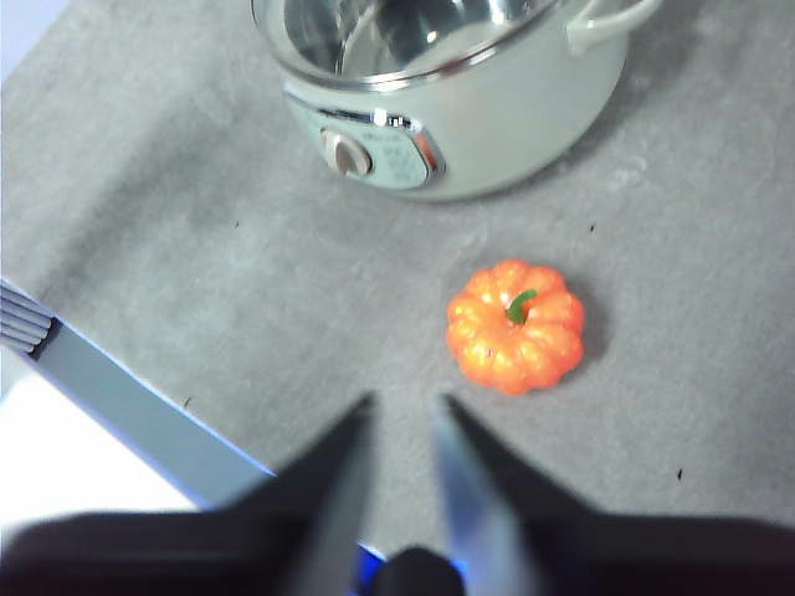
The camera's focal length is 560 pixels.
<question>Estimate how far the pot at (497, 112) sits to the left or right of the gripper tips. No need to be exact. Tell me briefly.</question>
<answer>About 0.05m right, I think.</answer>
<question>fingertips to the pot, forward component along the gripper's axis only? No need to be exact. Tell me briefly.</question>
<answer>It's 0.23m.</answer>
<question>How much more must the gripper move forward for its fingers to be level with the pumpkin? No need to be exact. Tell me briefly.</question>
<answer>That'd be 0.18m.</answer>
